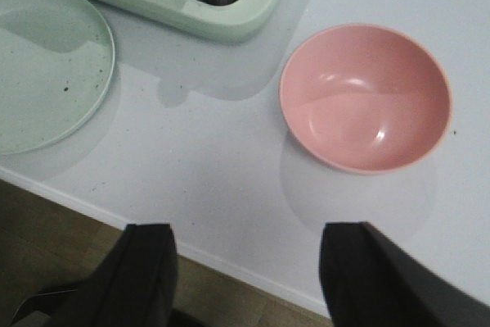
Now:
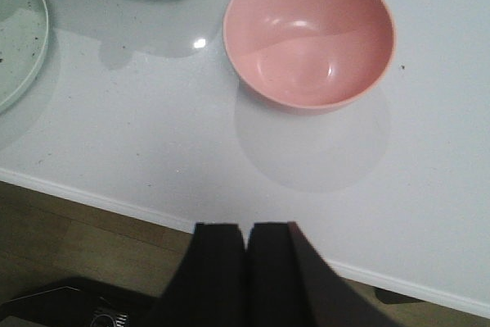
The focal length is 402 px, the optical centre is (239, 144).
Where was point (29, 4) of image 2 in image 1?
[97, 37]
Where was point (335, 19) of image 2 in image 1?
[391, 80]
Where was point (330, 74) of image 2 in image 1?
[380, 134]
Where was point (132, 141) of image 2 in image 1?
[180, 179]
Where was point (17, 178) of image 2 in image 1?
[71, 203]
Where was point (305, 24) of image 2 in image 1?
[360, 82]
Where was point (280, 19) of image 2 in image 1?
[335, 75]
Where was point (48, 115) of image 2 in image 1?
[105, 145]
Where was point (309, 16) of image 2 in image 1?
[365, 75]
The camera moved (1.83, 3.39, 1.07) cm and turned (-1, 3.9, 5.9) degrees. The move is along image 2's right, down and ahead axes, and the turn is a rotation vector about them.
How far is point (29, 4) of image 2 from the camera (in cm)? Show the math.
In image 1: (97, 37)
Lens distortion: small
Corrected for the turn = (97, 37) rotated by (1, -3.9, -5.9) degrees = (54, 43)
Parallax in y = 43 − 4 = 39 px
Pixels from centre = 43 − 144 = -101 px
Depth = (focal length × move down − pixels from centre × move ahead) ÷ parallax = (402 × 3.39 − (-101) × 1.07) ÷ 39 = (1362.78 − (-108.07)) ÷ 39 = 1470.85 ÷ 39 = 37.7 cm
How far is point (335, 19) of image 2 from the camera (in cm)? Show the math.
In image 1: (391, 80)
Lens distortion: small
Corrected for the turn = (391, 80) rotated by (1, -3.9, -5.9) degrees = (353, 61)
Parallax in y = 61 − 19 = 42 px
Pixels from centre = 61 − 144 = -83 px
Depth = (focal length × move down − pixels from centre × move ahead) ÷ parallax = (402 × 3.39 − (-83) × 1.07) ÷ 42 = (1362.78 − (-88.81)) ÷ 42 = 1451.59 ÷ 42 = 34.6 cm
